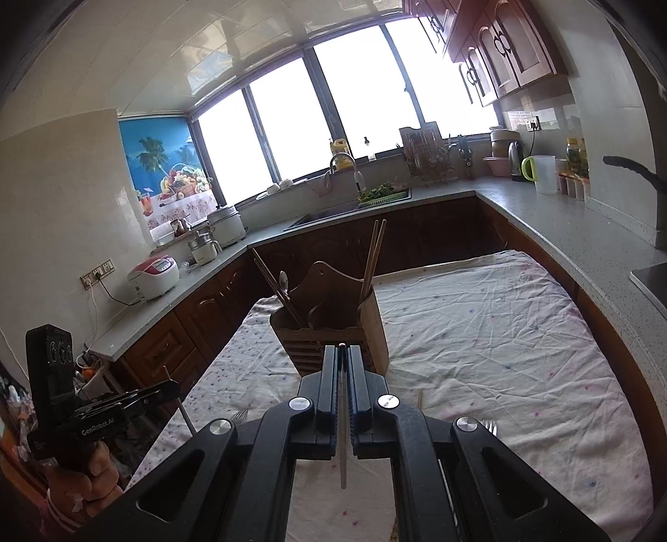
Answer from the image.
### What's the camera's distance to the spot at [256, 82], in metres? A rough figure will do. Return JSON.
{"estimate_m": 1.7}

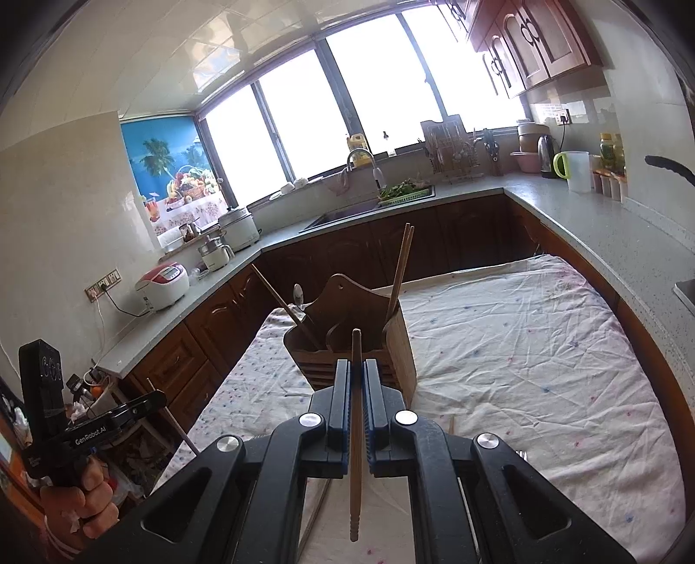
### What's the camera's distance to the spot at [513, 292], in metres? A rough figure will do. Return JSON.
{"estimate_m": 0.5}

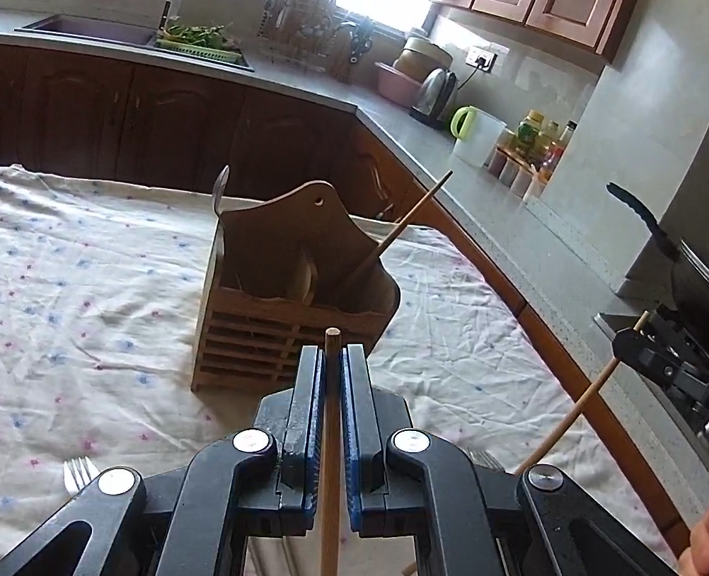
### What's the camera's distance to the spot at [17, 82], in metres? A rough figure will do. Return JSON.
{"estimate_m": 0.9}

